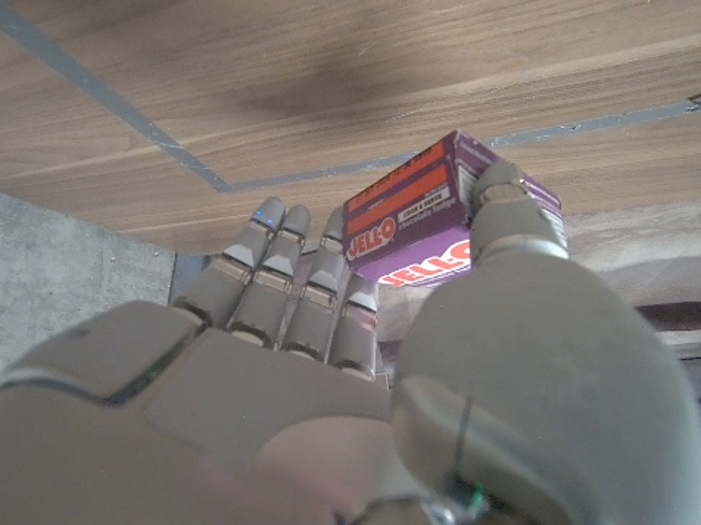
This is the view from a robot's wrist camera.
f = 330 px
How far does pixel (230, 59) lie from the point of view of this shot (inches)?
Around 7.6 in.
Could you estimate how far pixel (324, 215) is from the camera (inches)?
Around 18.1 in.
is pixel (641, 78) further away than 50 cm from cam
No.
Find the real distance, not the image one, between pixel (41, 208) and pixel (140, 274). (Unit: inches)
Around 6.7 in.
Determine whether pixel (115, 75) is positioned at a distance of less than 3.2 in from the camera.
No.
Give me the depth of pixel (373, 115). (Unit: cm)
Around 25.8 cm.
